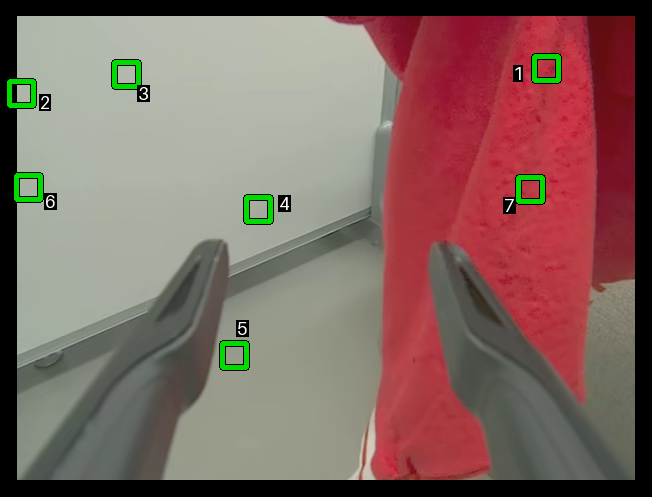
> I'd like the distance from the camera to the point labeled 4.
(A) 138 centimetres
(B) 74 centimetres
(B) 74 centimetres
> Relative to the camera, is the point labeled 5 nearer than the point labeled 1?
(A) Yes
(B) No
(B) No
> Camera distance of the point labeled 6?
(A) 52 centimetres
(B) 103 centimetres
(A) 52 centimetres
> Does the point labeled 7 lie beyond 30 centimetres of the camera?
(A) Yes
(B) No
(B) No
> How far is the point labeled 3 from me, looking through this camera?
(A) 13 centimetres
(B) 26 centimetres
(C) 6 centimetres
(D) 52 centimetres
(D) 52 centimetres
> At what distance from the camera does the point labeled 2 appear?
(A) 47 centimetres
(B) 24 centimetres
(A) 47 centimetres
